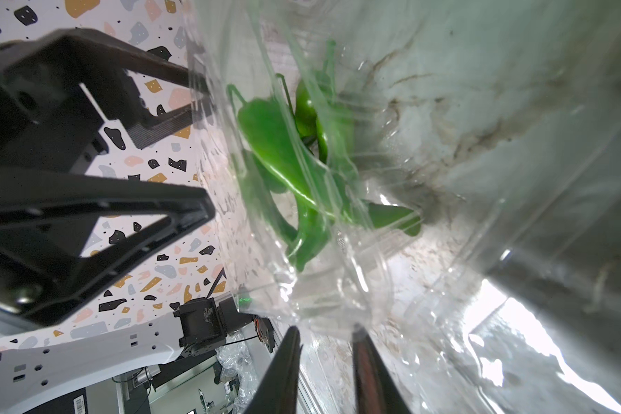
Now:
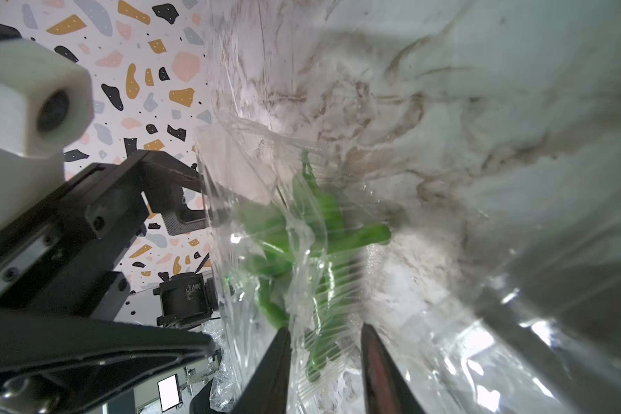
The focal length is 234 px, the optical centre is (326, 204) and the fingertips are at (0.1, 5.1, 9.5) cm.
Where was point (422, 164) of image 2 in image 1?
[405, 160]
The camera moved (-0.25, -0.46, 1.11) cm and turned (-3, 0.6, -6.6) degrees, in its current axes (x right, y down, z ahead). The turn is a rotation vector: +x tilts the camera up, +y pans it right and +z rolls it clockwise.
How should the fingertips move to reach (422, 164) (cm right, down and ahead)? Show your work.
In image 1: (405, 160)
Lens distortion: small
With the camera's turn undone = (405, 160) rotated by (3, -0.6, 6.6) degrees = (408, 157)
Parallax in x = 408 - 422 = -14 px
Pixels from centre = 408 - 326 = 82 px
Depth = (focal length * move right - pixels from centre * move ahead) / parallax = (234 * (-0.25) - 82 * 1.11) / (-14) = (-58.5 - 91.02) / (-14) = -149.52 / (-14) = 10.7 cm
Right of the camera = (x - centre x) * depth / focal length = (422 - 326) * 10.7 / 234 = 4.4 cm
Down from the camera = (y - centre y) * depth / focal length = (164 - 204) * 10.7 / 234 = -1.8 cm
From the fingertips = (right, down, depth) - fingertips = (4.4, -1.8, 10.7) - (0.1, 5.1, 9.5) = (4.3, -6.9, 1.2) cm
If I closed now, would that point be between the fingertips? no
